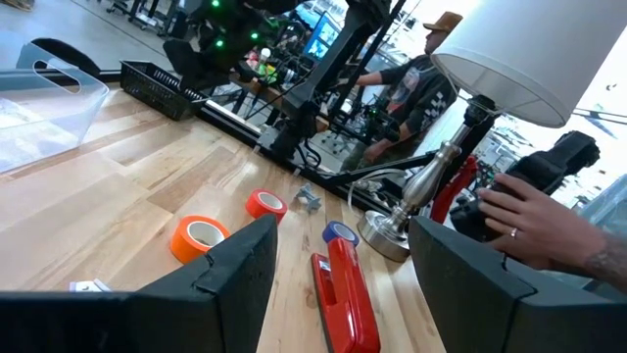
If the gripper sweeps from the far right of the camera view to the far left, does it pass the orange tape roll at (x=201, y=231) before or after passing its current position?
after

Would sliding the stapler a little leftward in the image bring it nearer to the orange tape roll?
yes

